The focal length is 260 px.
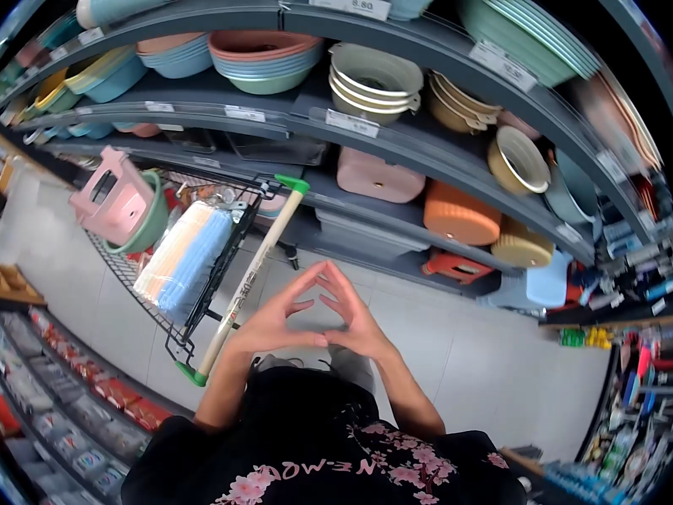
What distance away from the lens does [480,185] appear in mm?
511

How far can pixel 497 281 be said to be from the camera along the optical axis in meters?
1.169

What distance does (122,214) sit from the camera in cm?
70.6

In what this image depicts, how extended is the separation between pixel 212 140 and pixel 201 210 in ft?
0.971

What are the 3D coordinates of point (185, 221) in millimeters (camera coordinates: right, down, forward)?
(-419, -87, 632)

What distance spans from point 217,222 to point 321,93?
439mm

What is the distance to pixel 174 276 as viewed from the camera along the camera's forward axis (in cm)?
55.9

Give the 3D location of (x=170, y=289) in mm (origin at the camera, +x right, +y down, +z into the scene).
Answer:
(-400, 88, 530)

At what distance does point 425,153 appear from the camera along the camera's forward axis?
0.498 metres

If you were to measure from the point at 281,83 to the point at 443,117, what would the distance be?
377mm

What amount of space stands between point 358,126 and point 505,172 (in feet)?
1.127

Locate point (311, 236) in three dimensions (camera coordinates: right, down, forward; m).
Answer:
(-0.131, -0.083, 1.359)

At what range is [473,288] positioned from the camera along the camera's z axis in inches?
52.27

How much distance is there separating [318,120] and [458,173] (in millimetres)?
318

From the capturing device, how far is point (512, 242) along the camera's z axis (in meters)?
0.750

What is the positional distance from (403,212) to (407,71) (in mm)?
517

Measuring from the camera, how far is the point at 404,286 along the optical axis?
1.473 metres

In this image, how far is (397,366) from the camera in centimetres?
36.8
